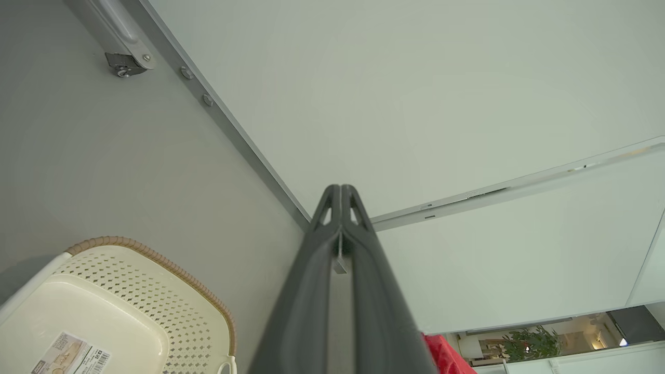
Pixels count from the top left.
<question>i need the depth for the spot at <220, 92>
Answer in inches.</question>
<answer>about 25.6 inches</answer>
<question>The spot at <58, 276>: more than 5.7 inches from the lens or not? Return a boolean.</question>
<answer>true</answer>
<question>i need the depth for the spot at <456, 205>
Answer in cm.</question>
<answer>about 82.3 centimetres</answer>
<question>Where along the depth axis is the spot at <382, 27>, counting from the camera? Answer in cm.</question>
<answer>about 53.1 centimetres</answer>
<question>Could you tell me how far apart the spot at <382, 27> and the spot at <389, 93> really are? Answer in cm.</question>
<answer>about 14.4 centimetres</answer>
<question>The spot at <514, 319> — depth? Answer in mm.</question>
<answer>about 1196 millimetres</answer>
